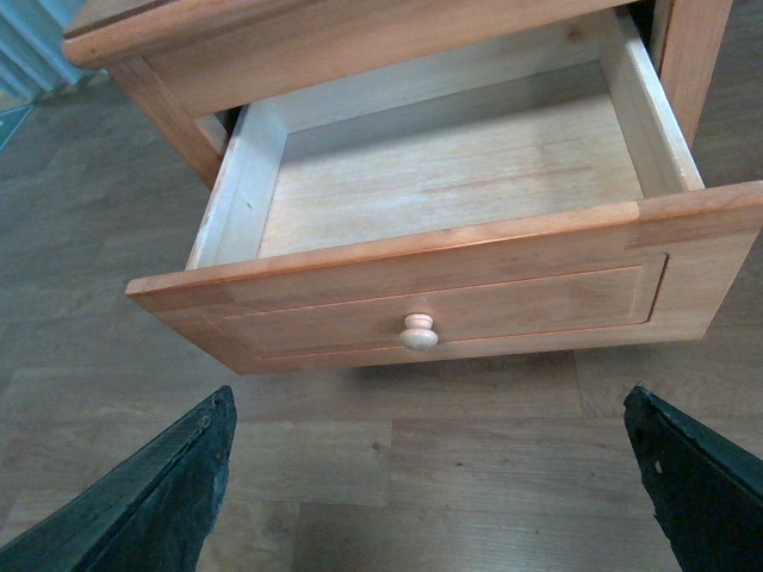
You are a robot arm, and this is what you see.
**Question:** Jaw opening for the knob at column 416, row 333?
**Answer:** 21 mm

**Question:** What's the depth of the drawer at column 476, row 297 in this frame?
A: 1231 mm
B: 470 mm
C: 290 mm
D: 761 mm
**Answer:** C: 290 mm

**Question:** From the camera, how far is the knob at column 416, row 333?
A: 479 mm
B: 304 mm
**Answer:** B: 304 mm

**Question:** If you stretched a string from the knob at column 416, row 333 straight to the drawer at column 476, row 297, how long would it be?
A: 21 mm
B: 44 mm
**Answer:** B: 44 mm

